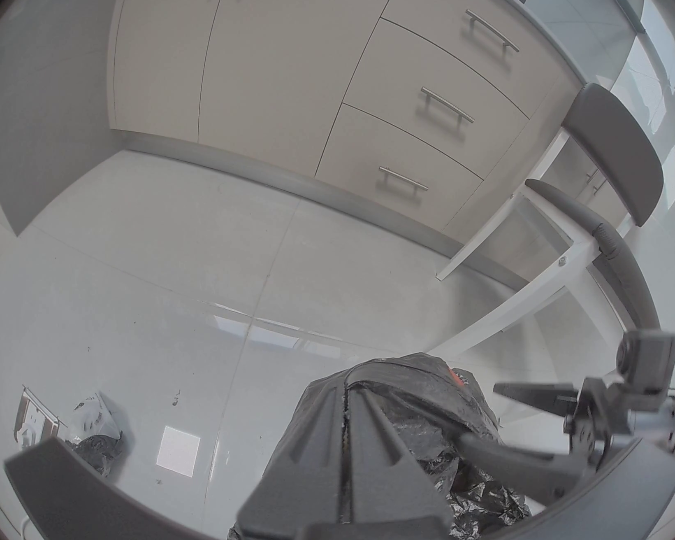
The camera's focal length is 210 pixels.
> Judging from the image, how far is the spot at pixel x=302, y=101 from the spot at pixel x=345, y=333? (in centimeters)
55 cm
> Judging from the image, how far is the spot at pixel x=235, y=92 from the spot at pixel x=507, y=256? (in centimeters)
105 cm
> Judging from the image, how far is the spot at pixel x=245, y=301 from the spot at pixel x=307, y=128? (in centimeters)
44 cm
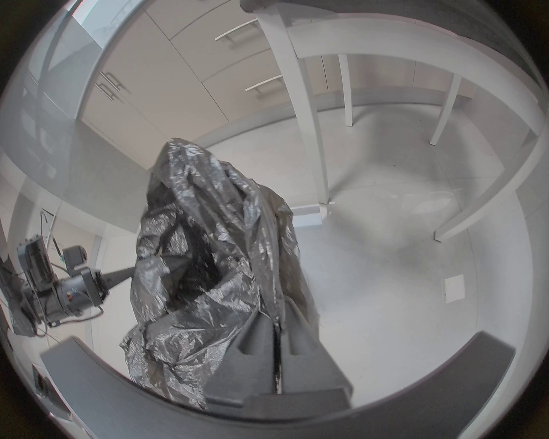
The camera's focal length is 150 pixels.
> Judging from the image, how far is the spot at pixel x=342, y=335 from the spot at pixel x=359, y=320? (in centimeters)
5 cm
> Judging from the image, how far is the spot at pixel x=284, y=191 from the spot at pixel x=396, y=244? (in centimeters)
35 cm
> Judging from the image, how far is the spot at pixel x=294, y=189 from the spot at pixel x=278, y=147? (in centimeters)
23 cm
